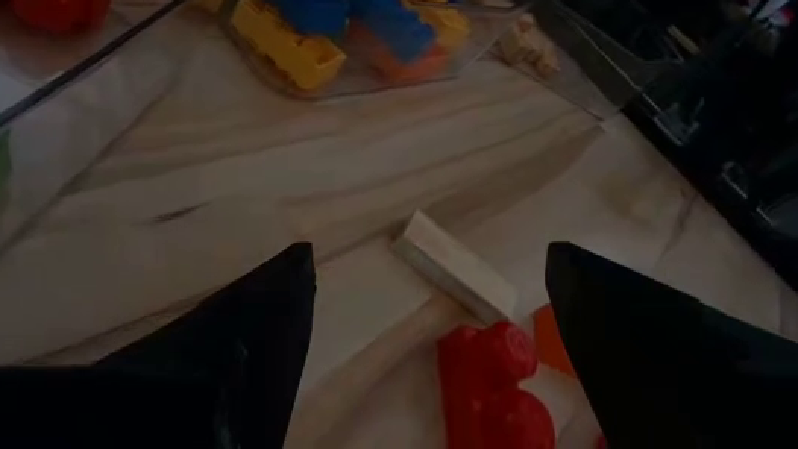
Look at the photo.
- the red brick at (493, 381) relative offset (hand frame): 36 mm right, 106 mm down, 82 mm forward
- the tan bar at (455, 267) left/right from fingers: 26 mm right
- the tan bar at (455, 267) vertical displacement from gripper boresight, wrist camera: 85 mm down
- remaining end effector advance to the tan bar at (455, 267): 147 mm
